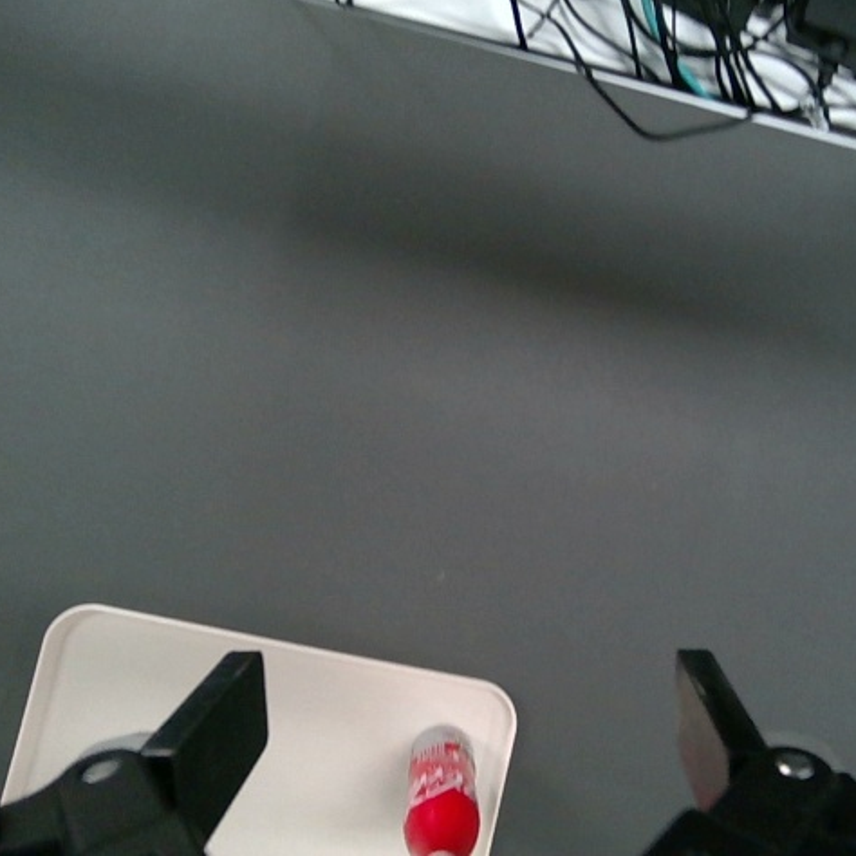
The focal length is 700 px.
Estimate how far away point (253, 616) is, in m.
0.55
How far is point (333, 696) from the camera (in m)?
0.55
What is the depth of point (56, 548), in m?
0.54
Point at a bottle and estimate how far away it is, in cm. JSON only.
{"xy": [439, 828], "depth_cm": 43.7}
